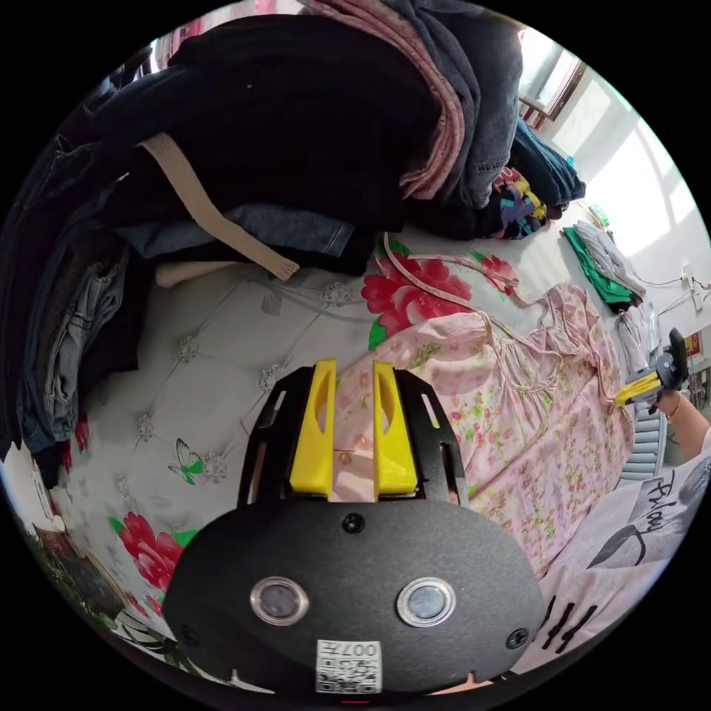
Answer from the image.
Guess how far the surface at column 341, row 435 is from the lens. Measure in millimeters. Tell me briefly. -> 184 millimetres or so.
distance from camera to the surface at column 526, row 476, in millimeters? Tell me briefly. -> 179 millimetres or so.
Tell me the distance between the camera and the surface at column 335, row 304. Measure in millimeters. Tell me briefly. -> Roughly 214 millimetres.
